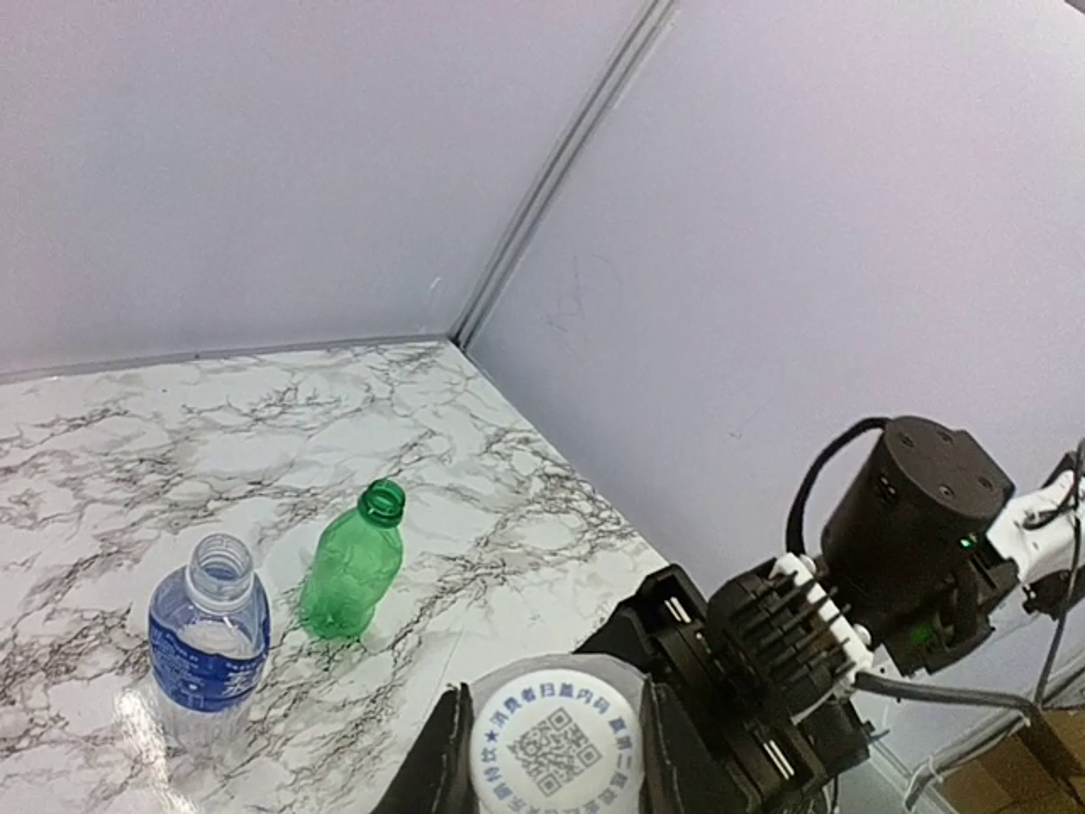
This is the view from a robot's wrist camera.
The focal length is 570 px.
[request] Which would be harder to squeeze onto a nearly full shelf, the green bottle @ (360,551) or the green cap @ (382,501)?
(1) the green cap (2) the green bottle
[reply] 2
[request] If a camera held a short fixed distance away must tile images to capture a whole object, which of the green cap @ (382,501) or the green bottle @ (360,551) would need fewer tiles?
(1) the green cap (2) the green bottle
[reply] 1
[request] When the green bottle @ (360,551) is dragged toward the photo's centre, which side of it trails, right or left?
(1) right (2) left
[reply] 2
